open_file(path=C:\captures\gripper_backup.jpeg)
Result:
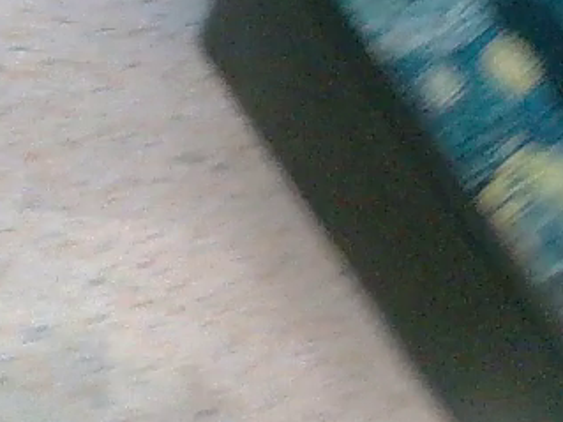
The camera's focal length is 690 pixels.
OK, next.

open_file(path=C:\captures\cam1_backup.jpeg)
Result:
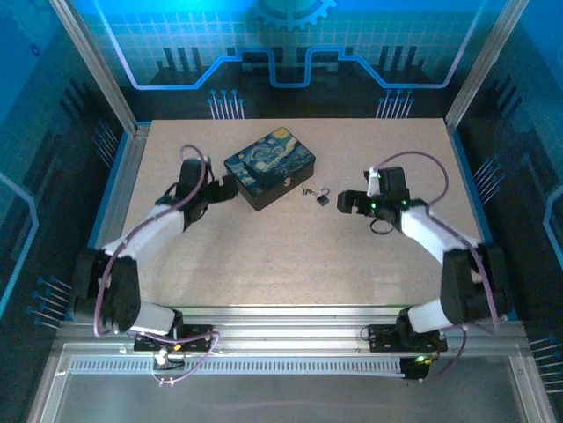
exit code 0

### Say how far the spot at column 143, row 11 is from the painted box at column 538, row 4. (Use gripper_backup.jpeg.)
That's roughly 5.2 inches.

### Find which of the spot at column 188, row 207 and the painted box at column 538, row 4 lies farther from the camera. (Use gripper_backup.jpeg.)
The spot at column 188, row 207 is further away.

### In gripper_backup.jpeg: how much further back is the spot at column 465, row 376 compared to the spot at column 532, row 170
Roughly 1.6 inches.

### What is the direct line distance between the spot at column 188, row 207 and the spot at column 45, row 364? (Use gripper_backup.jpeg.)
2.6 inches or so.

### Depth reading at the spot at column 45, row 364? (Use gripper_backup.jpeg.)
The camera is 8.1 inches from the spot at column 45, row 364.

